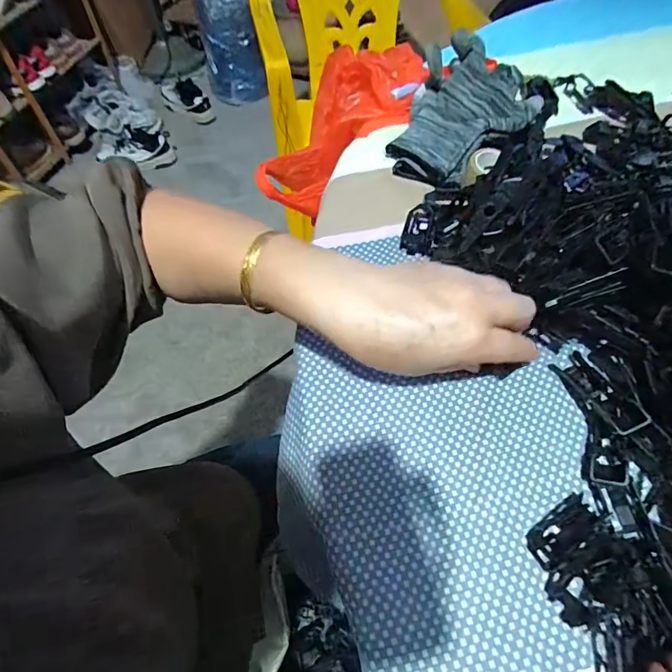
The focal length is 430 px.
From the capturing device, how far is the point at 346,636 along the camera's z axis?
0.71 meters

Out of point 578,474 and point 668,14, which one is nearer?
point 578,474

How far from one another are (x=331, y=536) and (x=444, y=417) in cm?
10.2

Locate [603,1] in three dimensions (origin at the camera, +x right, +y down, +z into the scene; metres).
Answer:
(0.345, -0.427, 0.586)

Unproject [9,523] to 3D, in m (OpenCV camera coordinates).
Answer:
(-0.152, 0.088, 0.193)

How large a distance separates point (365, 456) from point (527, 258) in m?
0.18

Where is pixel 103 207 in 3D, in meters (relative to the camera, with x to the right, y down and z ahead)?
(-0.154, -0.083, 0.292)

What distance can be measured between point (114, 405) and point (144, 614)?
1.03 meters

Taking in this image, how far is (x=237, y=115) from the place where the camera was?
2063 mm

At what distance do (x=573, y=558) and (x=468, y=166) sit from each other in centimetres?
30.6

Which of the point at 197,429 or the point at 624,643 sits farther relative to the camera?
the point at 197,429

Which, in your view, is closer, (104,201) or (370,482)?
(370,482)

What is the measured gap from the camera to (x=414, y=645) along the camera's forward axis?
0.665 feet

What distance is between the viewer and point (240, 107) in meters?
2.09

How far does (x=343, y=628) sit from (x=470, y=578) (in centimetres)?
63.0

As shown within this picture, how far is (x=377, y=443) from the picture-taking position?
263 millimetres

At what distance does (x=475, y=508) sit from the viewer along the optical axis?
24.0 centimetres

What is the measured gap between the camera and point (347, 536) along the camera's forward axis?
0.758 feet

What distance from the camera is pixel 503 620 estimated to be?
20.8 cm

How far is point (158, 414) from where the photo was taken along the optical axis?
116.1cm

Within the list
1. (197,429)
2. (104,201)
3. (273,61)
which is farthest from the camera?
(197,429)

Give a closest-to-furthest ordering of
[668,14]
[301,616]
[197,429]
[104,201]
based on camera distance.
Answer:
1. [104,201]
2. [668,14]
3. [301,616]
4. [197,429]

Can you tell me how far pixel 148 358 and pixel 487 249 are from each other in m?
1.17
